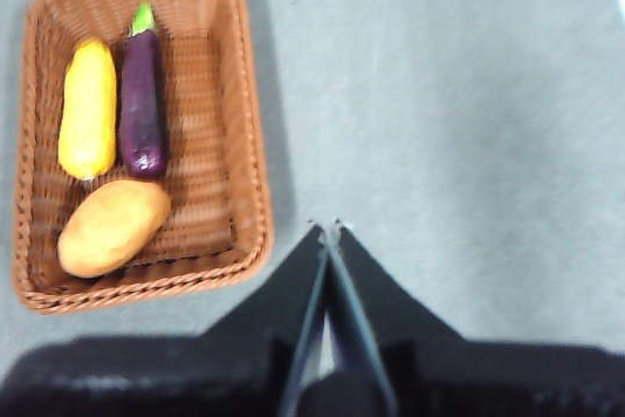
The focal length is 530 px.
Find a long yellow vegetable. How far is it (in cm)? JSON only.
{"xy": [88, 108], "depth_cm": 45.4}
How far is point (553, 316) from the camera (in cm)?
47.2
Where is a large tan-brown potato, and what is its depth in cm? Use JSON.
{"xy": [114, 225], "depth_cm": 40.2}
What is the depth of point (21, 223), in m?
0.405
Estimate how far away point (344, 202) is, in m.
0.495
